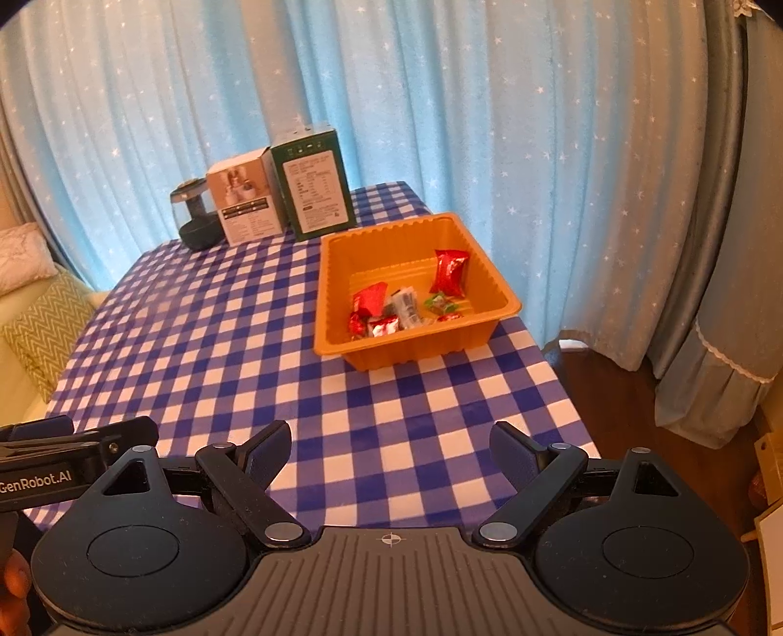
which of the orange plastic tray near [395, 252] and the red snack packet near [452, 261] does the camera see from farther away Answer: orange plastic tray
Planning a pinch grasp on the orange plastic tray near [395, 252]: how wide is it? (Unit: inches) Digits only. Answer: 8.4
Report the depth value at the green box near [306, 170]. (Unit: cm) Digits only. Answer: 61.1
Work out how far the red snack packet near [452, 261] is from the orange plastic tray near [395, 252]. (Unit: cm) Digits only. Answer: 12.5
